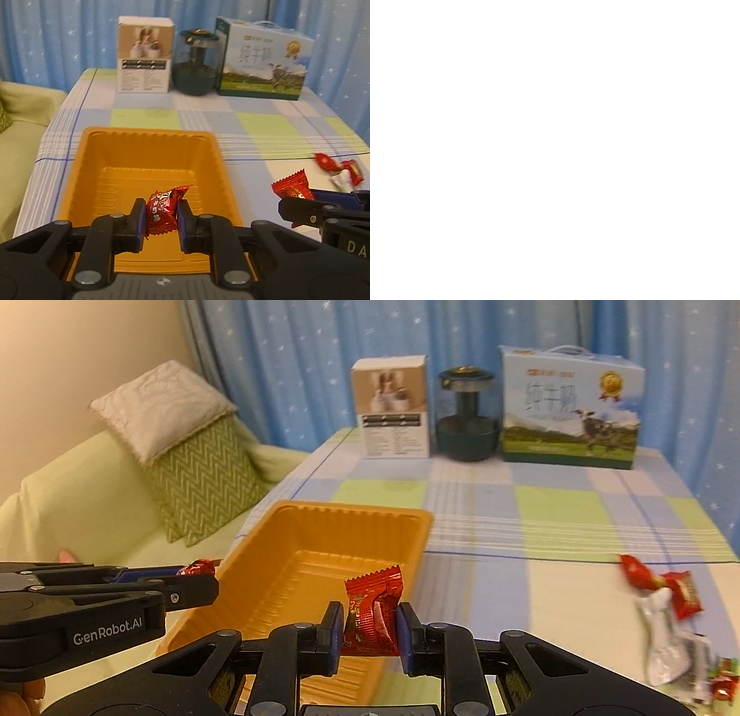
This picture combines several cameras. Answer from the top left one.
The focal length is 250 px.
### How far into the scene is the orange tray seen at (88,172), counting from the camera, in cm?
Estimated at 34.7 cm.

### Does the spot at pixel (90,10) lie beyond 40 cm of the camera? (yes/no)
yes

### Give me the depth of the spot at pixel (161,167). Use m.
That's 0.426 m.

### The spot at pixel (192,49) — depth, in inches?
Depth: 24.4 in.

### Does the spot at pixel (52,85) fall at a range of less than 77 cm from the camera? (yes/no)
no

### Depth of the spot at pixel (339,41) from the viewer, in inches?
It's roughly 30.4 in from the lens.

